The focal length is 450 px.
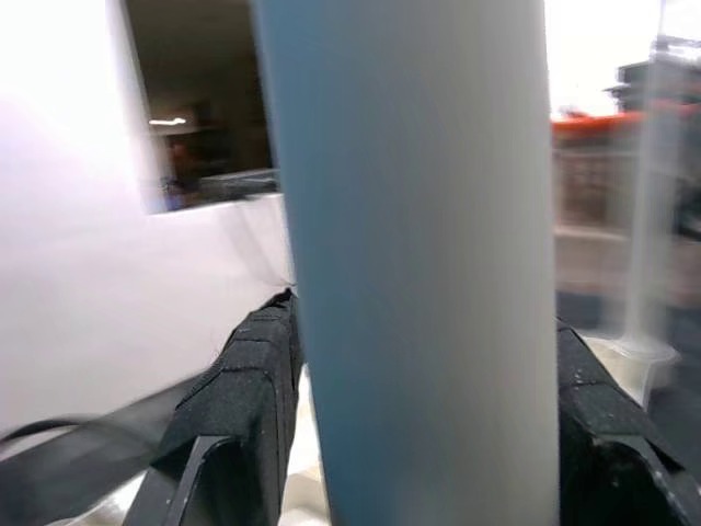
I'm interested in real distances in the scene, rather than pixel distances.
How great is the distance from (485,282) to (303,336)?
0.085ft

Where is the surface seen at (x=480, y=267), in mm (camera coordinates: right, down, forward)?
(16, 1, 54)

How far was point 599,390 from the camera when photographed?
0.07 meters

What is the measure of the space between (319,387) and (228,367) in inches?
0.66

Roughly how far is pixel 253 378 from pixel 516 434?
1.51 inches

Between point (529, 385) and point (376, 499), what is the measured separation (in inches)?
1.03

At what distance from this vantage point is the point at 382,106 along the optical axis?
0.169 feet

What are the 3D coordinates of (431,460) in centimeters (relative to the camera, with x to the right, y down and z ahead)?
(1.1, 2.7, 5.8)

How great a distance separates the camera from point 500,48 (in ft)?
0.17

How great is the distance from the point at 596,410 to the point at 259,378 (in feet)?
0.16

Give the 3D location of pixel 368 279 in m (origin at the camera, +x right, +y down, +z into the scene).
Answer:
(0.002, 0.003, 0.056)

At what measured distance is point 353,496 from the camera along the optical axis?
0.06m

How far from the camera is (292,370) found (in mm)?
82

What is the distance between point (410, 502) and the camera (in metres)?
0.06

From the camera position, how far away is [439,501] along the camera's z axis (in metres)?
0.06

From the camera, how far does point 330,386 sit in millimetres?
62

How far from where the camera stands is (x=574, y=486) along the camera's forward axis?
0.205ft
